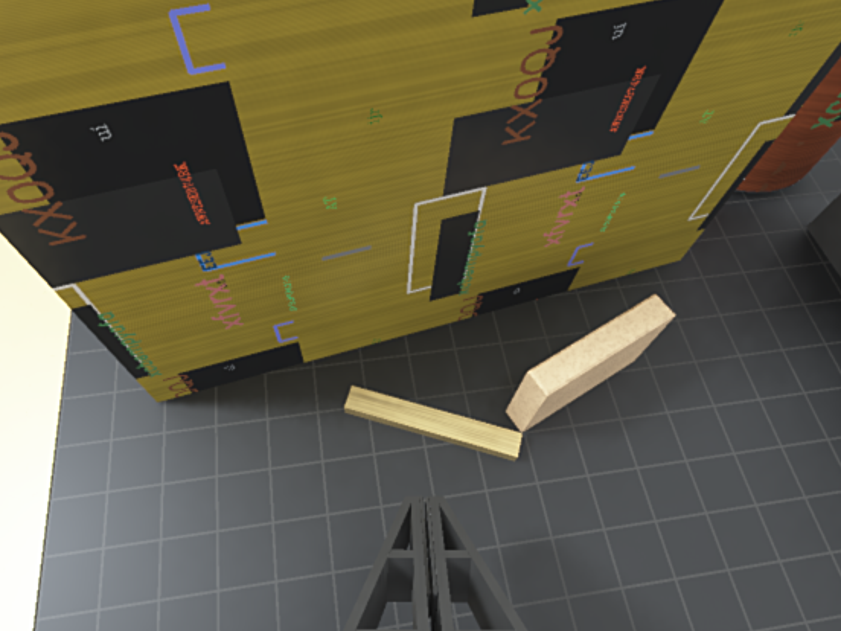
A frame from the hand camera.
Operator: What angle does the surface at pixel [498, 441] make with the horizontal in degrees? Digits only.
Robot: 1
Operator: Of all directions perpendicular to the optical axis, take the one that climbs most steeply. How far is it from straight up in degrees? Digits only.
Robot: 61
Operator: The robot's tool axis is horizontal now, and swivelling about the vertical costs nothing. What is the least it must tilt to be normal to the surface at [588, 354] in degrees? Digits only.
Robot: 89
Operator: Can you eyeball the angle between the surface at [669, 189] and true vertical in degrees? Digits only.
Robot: 0
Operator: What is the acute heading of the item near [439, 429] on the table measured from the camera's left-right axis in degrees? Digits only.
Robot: 15
